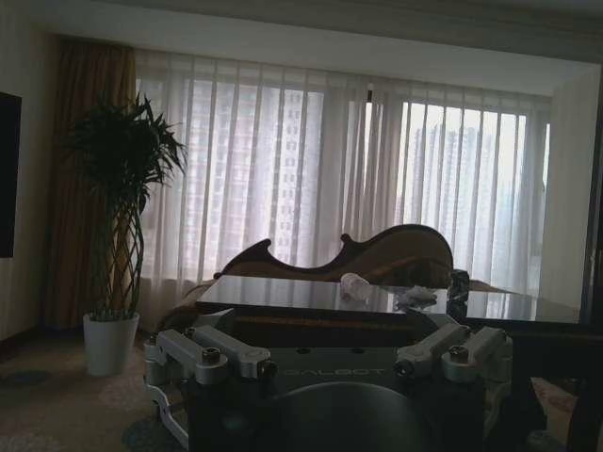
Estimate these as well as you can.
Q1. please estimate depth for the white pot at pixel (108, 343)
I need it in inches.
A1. 88.2 in

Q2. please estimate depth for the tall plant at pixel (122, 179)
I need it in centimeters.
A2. 229.7 cm

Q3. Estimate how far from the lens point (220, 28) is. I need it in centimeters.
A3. 238.6 cm

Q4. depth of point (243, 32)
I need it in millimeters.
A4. 2408 mm

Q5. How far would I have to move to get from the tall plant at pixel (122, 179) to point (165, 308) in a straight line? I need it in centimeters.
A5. 114.7 cm

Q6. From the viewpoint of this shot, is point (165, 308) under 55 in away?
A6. no

